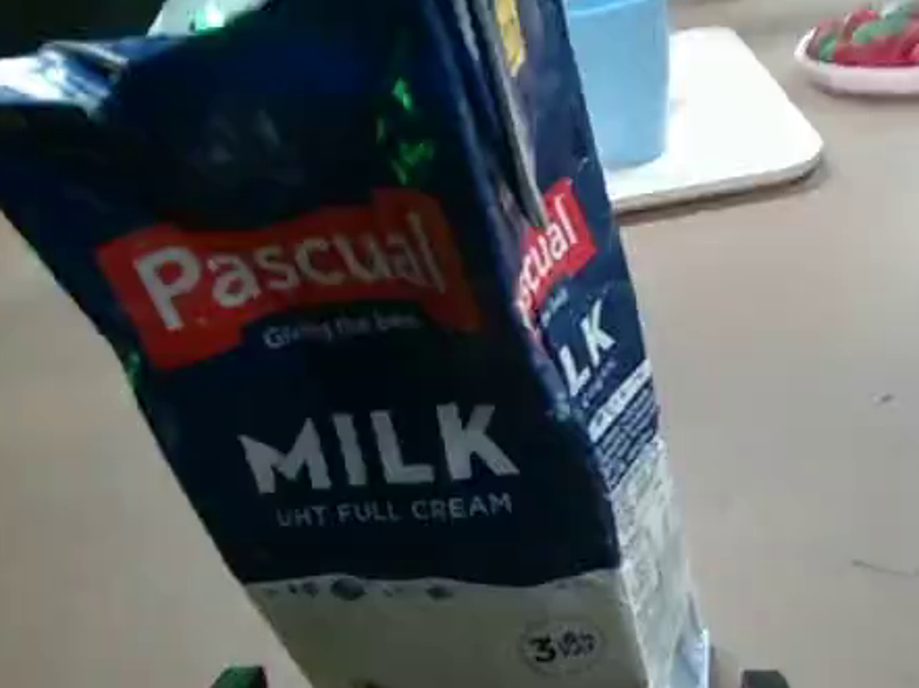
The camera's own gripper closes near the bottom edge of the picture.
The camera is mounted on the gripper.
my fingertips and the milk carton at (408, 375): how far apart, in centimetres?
7.2

